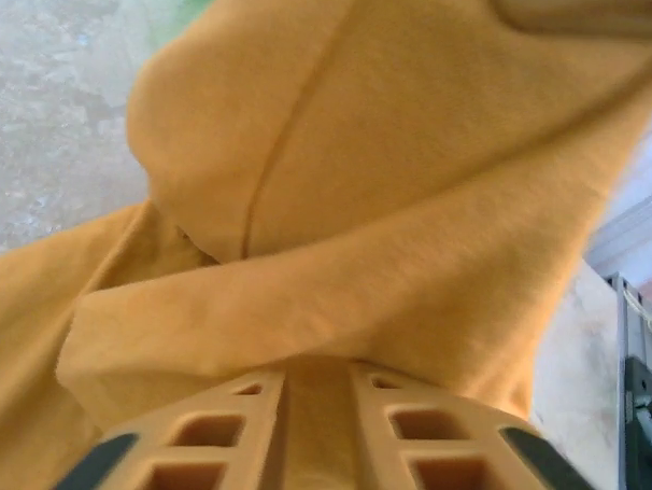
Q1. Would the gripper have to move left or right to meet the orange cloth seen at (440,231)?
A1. Right

